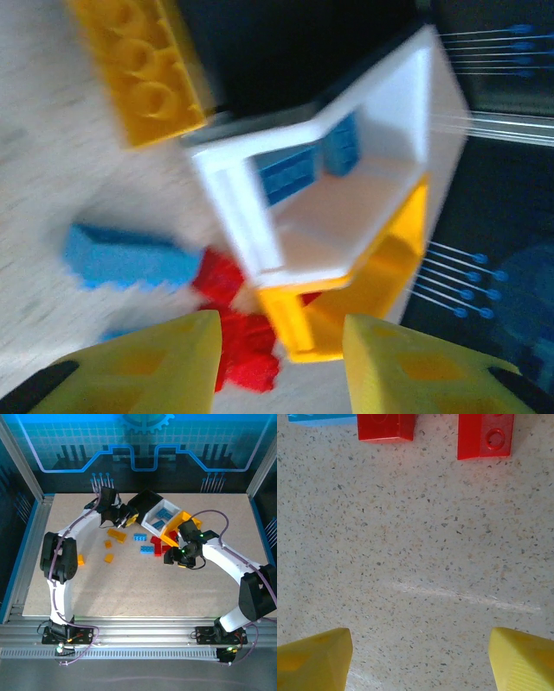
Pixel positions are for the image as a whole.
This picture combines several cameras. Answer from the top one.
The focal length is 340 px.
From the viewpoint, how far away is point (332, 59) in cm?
20.1

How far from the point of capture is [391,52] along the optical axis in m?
0.203

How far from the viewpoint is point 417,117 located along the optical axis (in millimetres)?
269

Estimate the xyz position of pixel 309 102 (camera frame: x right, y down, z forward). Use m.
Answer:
(0.016, -0.051, 0.163)

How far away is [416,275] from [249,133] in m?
0.636

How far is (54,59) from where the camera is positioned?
0.476 ft

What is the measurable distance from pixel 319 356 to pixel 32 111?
0.268 m

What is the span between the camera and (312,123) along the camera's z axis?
0.165 metres

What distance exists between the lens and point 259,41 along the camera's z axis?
22.0 cm

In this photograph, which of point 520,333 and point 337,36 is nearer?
point 337,36

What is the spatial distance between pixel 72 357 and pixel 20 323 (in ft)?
0.442

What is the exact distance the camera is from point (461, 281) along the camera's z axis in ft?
2.133

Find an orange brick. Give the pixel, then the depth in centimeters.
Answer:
(142,65), 12.6 centimeters

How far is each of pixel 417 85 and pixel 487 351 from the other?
57.1cm

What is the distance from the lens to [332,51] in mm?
213

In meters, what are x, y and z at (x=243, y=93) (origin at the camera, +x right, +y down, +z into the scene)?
(-0.020, -0.066, 0.197)

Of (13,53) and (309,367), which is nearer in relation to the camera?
(13,53)
